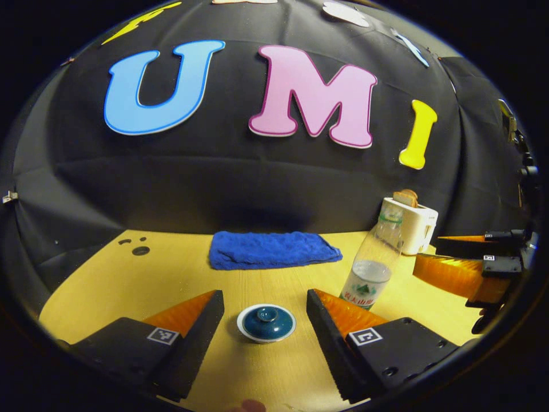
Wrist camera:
* **the folded blue towel near [273, 250] depth beyond the teacup near [266, 323]:** 26.5 cm
* **the spot at pixel [276, 148] depth beyond the bottle near [373, 269]:** 24.1 cm
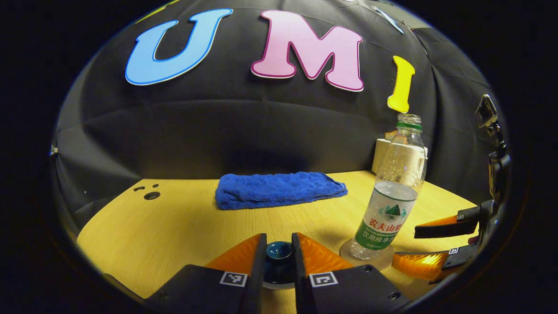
* **the spot at pixel [247, 162] depth beyond the coaster near [382, 259]:** 31.0 cm
* **the folded blue towel near [278, 190] depth beyond the table near [170, 229]:** 17.2 cm
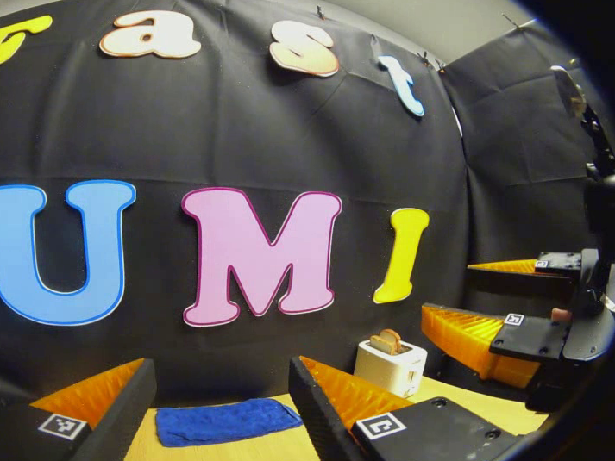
* **the white toaster near [389, 367] depth beyond the blue cloth near [223, 422]:** 11.7 cm
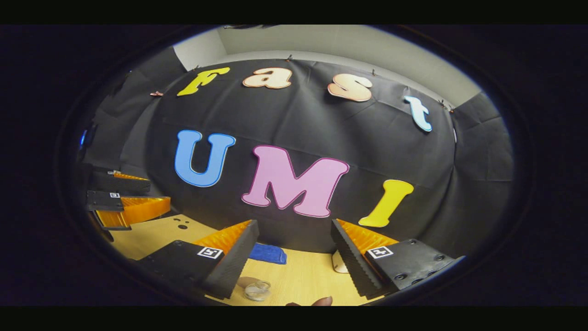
* **the blue cloth near [268, 253] depth beyond the spot at pixel [372, 145]:** 13.5 cm
